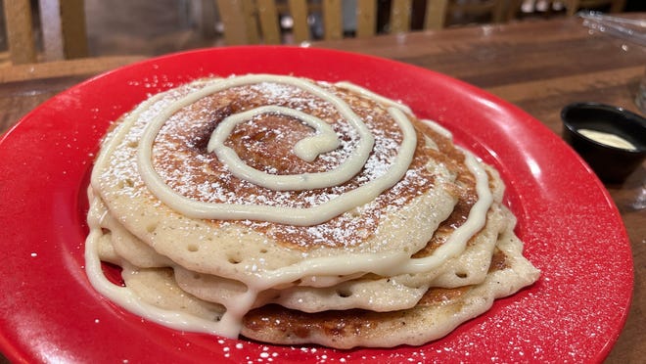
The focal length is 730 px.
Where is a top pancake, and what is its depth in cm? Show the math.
Position in the image: (274, 155)
Opposite edges: (95, 172), (456, 196)
Span in the image = sqrt((456 - 95)^2 + (196 - 172)^2) = 362 px
Actual span ≈ 14.7 cm
Distance = focal length * actual span / span in the image = 730 * 14.7 / 362 = 29.6 cm
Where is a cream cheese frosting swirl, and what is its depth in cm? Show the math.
Position in the image: (282, 180)
Opposite edges: (137, 160), (411, 159)
Span in the image = sqrt((411 - 137)^2 + (160 - 159)^2) = 274 px
Actual span ≈ 11.3 cm
Distance = focal length * actual span / span in the image = 730 * 11.3 / 274 = 30.1 cm
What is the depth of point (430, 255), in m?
0.289
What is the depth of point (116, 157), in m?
0.311
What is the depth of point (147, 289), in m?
0.276
